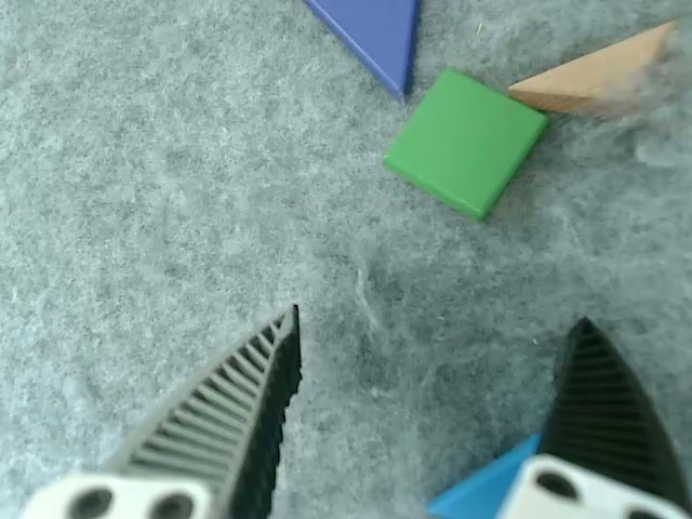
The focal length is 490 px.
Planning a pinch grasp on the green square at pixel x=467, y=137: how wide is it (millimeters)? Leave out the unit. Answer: 35
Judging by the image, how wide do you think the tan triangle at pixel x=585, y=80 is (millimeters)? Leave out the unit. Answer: 13
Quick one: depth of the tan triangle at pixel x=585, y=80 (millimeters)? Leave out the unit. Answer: 139
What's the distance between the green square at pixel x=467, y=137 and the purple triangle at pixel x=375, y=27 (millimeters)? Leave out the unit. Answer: 49
